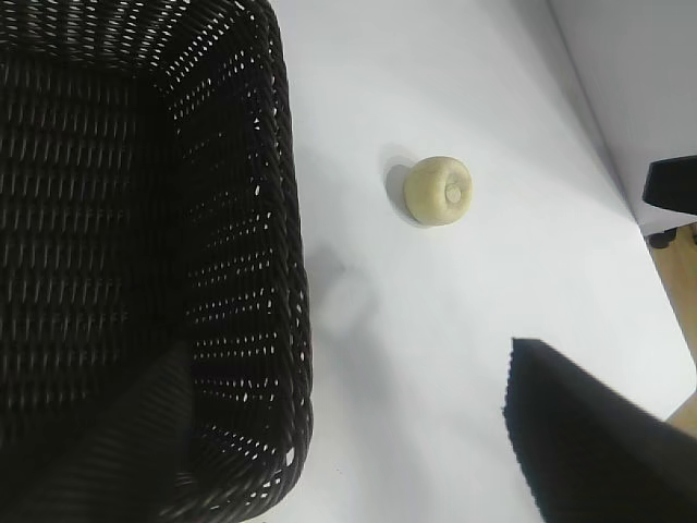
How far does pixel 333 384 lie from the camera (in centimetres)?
43.8

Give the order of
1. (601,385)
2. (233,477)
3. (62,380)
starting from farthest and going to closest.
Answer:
(62,380) → (233,477) → (601,385)

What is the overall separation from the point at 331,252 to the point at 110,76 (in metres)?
0.209

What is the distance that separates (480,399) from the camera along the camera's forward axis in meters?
0.527

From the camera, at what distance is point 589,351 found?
0.652 m

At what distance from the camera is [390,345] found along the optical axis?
1.582 feet

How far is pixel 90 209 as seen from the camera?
0.348m

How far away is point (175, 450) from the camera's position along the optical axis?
109 millimetres

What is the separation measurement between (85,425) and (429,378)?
43.8cm

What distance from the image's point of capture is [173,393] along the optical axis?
4.18 inches

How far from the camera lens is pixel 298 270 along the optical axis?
0.320 metres

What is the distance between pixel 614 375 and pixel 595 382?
0.640 meters

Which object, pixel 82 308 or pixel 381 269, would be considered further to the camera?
pixel 381 269

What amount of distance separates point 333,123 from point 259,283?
237 mm

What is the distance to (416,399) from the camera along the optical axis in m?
0.482

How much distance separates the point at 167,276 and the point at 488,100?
0.466 metres

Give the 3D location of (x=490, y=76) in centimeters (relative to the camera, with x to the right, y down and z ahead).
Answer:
(16.7, -21.0, 69.5)

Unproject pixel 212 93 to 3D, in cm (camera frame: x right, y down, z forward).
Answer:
(-9.6, -10.4, 38.2)

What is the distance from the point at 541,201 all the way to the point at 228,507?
1.769ft

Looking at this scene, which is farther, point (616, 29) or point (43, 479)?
point (616, 29)

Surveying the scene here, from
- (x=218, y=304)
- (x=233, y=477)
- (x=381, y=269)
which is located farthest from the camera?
(x=381, y=269)

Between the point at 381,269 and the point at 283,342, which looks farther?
the point at 381,269

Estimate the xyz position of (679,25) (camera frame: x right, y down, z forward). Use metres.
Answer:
(0.390, -0.267, 0.684)
